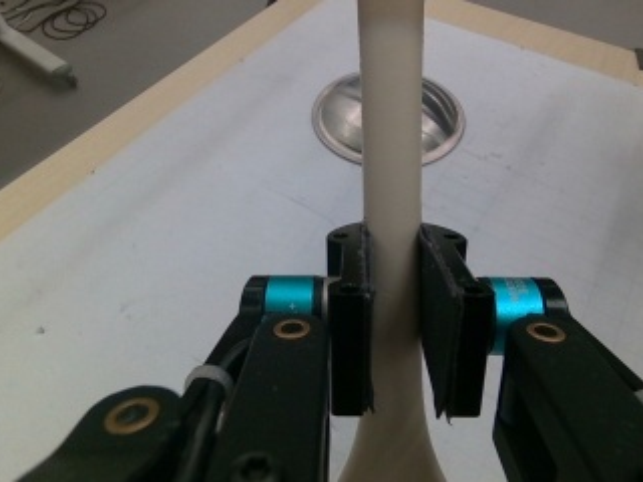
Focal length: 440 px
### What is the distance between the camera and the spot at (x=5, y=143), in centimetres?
136.8

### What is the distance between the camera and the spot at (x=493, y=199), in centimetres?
35.7

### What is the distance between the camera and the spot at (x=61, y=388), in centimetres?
28.1

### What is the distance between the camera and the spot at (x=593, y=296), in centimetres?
30.1

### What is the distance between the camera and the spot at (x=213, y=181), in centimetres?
37.9

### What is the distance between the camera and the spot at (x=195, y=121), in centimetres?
42.6

